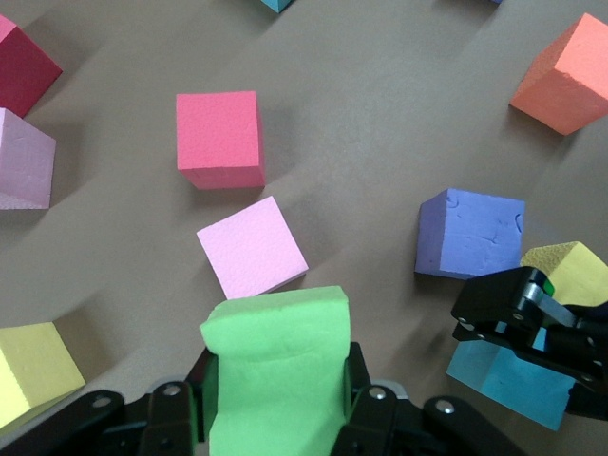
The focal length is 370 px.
depth from camera for the spot at (490, 258)
Round it. Approximately 27 centimetres.
Who is nearer to the camera, the spot at (25, 308) or the spot at (542, 275)? Should be the spot at (542, 275).
Under 16 centimetres from the camera, the spot at (3, 206)? No.
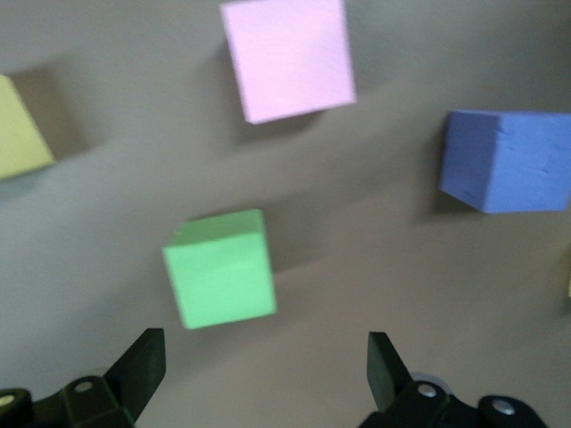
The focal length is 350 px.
depth from camera for the spot at (131, 21)
Round it. Approximately 22 centimetres.
Under 63 centimetres from the camera, the spot at (273, 231)? Yes.
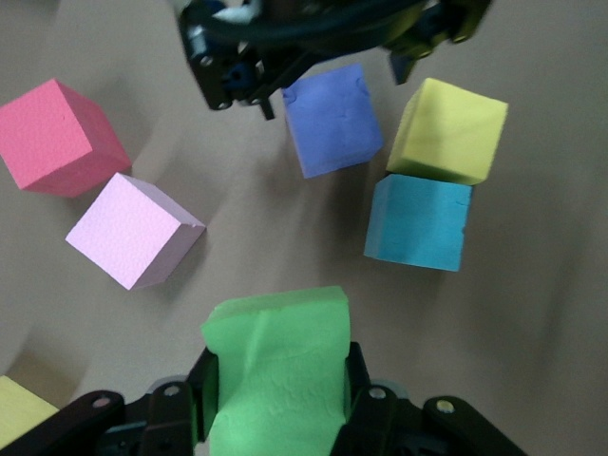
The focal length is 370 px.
depth from camera for the spot at (22, 208)
Round it. Approximately 32 centimetres.
Under 7.6 centimetres from the camera, the spot at (454, 28)? No.
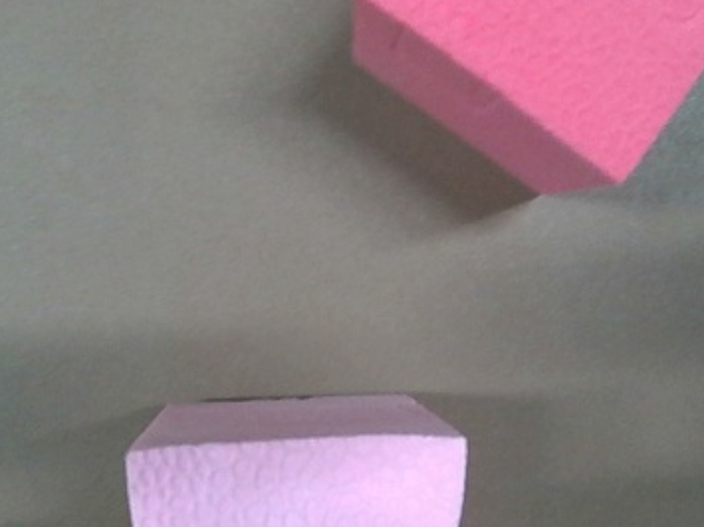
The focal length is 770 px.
depth from camera for the spot at (472, 78)
Round it. Approximately 14 centimetres.
Under 10 centimetres from the camera, the spot at (131, 363)? No.
